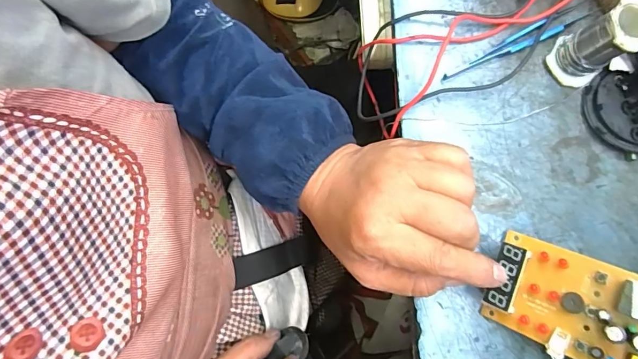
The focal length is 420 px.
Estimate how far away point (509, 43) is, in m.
0.317
